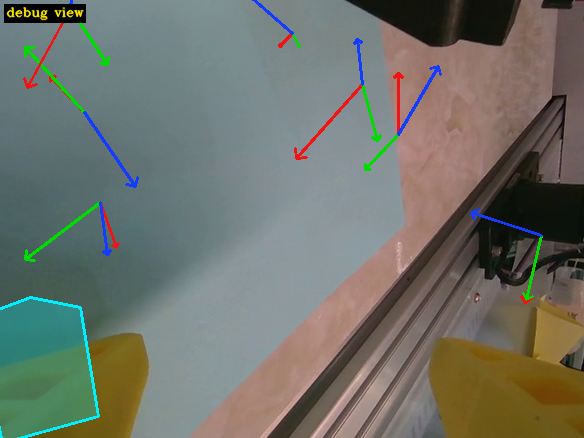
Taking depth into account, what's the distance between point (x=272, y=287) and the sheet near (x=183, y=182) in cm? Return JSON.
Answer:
{"answer_cm": 6.0}
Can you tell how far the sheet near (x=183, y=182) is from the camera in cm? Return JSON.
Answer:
{"answer_cm": 11.5}
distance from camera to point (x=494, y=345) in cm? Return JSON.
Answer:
{"answer_cm": 43.9}
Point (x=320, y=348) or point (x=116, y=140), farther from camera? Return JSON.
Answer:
{"answer": "point (x=320, y=348)"}
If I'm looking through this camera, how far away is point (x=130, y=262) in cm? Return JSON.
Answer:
{"answer_cm": 10.6}
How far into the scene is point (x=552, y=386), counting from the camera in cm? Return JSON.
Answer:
{"answer_cm": 7.0}
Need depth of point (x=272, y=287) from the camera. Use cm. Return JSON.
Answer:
{"answer_cm": 15.0}
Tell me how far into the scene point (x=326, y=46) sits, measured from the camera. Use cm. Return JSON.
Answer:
{"answer_cm": 15.4}
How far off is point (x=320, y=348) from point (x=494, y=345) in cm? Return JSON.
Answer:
{"answer_cm": 36.3}
